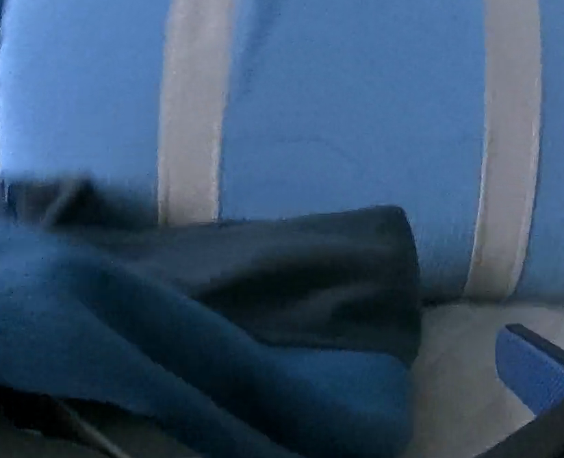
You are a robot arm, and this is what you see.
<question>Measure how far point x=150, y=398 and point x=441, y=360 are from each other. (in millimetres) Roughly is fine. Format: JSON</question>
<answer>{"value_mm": 254}</answer>
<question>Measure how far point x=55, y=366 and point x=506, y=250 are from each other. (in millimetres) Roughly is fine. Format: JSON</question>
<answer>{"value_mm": 325}</answer>
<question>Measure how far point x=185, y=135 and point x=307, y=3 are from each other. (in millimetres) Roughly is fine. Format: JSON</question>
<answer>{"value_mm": 119}</answer>
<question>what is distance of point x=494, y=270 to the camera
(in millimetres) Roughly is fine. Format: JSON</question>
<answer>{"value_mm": 341}</answer>
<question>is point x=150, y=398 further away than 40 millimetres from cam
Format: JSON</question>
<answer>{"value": true}</answer>
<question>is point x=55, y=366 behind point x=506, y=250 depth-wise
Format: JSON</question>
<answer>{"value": false}</answer>
